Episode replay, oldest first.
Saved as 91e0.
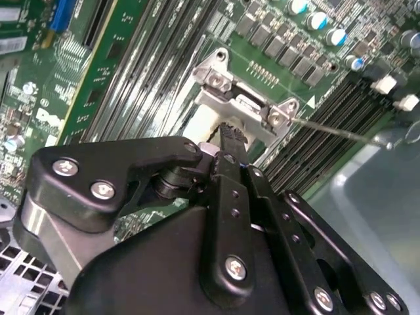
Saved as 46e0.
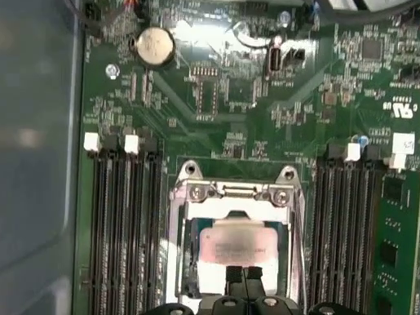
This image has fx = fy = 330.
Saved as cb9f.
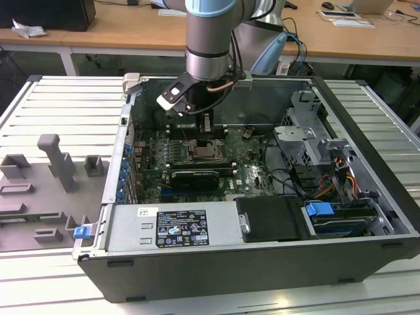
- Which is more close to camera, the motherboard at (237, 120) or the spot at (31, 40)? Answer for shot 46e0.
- The spot at (31, 40)
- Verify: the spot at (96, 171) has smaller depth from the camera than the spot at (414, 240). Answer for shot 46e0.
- No
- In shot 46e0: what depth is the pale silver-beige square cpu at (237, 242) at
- Approx. 6.9 inches
